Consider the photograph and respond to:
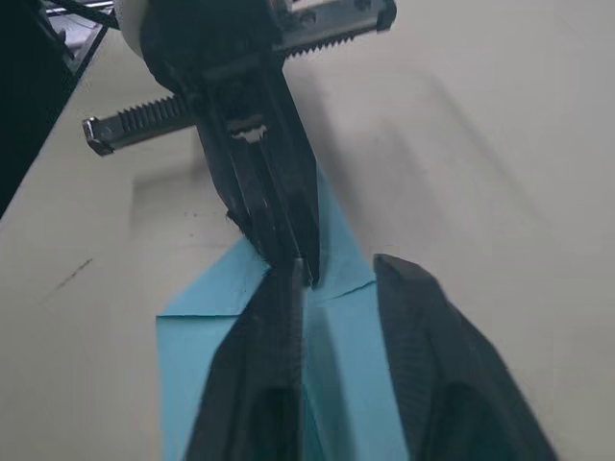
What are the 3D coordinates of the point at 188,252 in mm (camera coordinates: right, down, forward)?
(-47, 10, 148)

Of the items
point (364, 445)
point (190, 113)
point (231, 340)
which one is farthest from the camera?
point (190, 113)

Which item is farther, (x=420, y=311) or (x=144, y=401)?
(x=144, y=401)

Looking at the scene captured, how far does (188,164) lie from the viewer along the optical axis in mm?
177

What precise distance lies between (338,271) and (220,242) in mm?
49

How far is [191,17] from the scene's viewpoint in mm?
111

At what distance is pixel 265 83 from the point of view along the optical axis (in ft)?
0.42

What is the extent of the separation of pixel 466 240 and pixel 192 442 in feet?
0.38

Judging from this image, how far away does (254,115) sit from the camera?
131mm

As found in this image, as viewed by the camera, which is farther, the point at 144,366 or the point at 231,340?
the point at 144,366

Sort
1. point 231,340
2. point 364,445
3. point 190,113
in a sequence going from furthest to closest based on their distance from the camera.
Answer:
point 190,113
point 364,445
point 231,340

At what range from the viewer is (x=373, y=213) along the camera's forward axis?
5.87 inches

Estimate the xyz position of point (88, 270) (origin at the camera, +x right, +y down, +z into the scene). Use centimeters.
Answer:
(-8.7, 1.7, 14.8)

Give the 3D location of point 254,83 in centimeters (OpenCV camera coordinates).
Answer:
(-1.9, -5.0, 13.0)

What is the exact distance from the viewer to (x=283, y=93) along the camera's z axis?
0.426 ft

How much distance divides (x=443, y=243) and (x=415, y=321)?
7.4cm

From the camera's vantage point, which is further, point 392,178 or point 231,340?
point 392,178

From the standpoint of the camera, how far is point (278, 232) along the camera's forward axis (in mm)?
119

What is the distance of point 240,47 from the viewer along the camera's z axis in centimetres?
12.3

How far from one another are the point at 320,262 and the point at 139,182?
98 millimetres

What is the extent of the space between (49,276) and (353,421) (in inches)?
5.06

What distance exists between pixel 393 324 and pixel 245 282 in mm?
67

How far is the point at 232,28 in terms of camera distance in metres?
0.12
